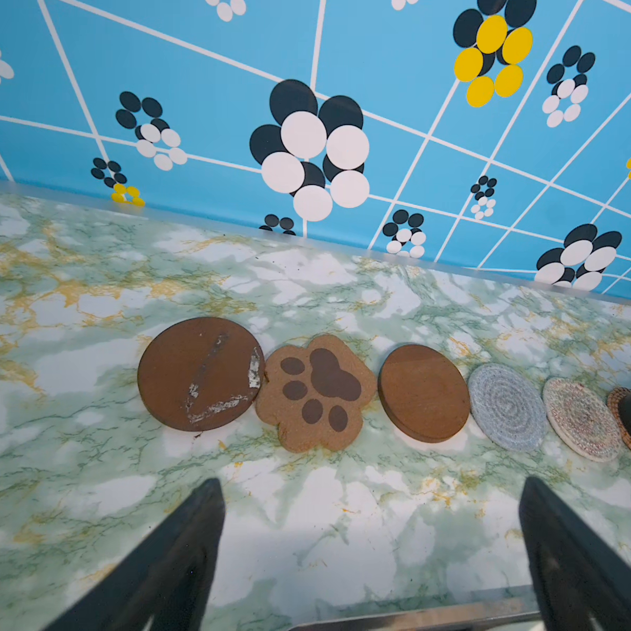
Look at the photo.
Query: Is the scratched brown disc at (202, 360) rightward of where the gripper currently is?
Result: no
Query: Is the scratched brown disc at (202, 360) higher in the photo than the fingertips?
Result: yes
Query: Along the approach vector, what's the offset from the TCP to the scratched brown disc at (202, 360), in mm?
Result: 224 mm
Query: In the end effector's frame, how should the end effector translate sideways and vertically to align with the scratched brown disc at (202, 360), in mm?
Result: 161 mm left, 123 mm down
